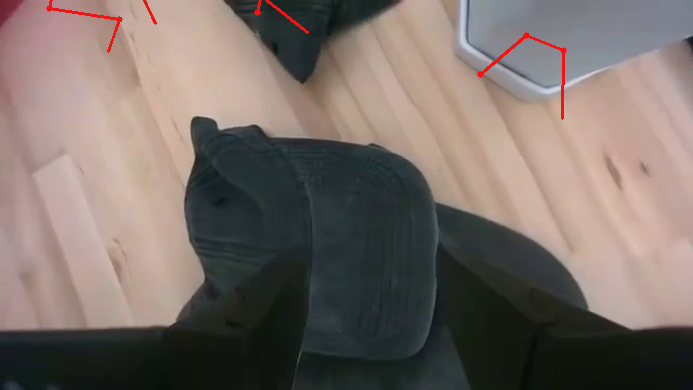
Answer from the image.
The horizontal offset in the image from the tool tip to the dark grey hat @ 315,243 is 0.03 m left.
